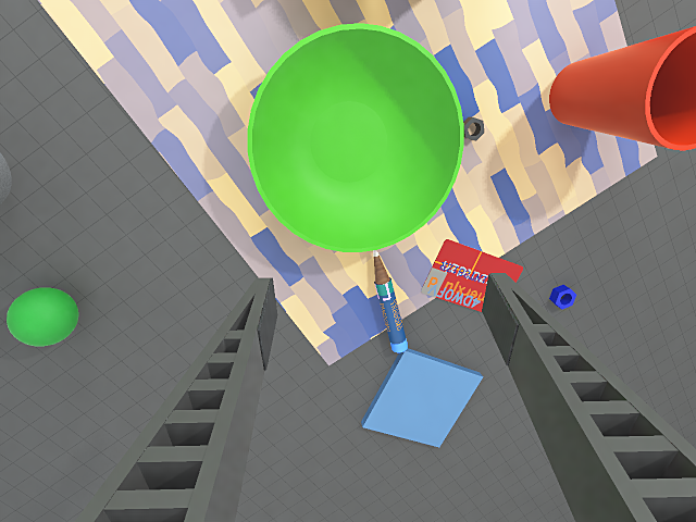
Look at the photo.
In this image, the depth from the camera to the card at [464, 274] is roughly 38.2 cm.
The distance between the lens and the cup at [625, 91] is 25.6 cm.
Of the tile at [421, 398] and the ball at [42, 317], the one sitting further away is the tile.
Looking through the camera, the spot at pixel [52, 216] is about 30.6 cm away.
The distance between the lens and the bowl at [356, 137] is 32.0 cm.
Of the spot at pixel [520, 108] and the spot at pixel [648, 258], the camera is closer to the spot at pixel [520, 108].
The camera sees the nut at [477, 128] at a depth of 33.4 cm.
